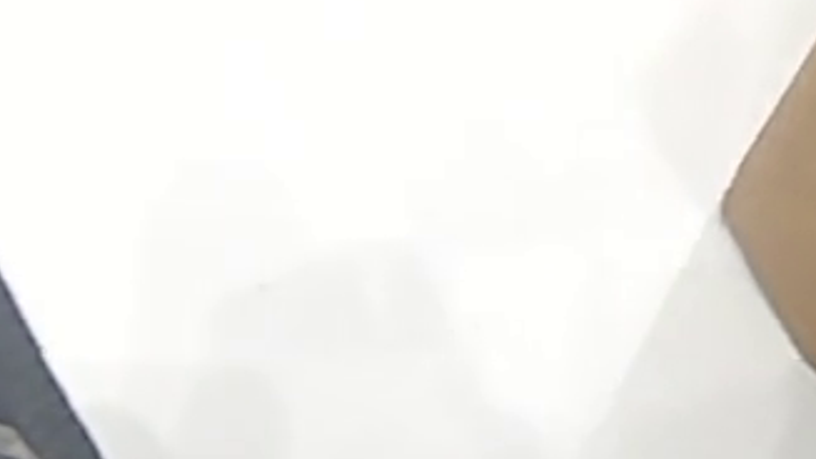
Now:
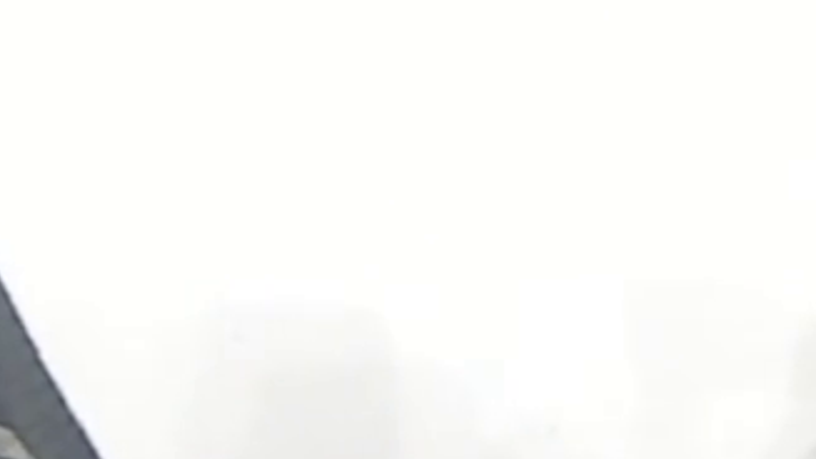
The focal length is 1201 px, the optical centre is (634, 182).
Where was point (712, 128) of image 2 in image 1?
out of view
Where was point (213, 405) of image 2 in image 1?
out of view
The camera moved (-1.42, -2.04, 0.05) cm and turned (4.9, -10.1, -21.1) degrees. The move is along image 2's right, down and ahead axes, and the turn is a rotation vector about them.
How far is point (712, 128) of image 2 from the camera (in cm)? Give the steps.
In image 1: out of view, so can't triangulate
Depth by eye ≈ 20.4 cm
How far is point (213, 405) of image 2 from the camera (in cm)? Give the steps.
In image 1: out of view, so can't triangulate
Depth by eye ≈ 16.0 cm
